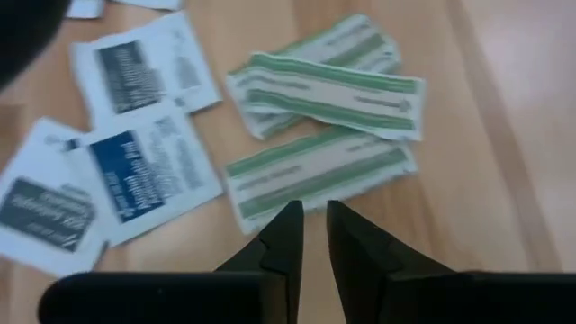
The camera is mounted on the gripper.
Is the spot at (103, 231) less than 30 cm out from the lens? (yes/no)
yes

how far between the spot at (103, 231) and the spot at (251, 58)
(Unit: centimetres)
10.0 cm

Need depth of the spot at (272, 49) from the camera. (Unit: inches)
5.8 in

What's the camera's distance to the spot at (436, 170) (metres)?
0.139 m

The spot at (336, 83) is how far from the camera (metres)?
0.142 m

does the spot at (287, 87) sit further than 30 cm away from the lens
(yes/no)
no

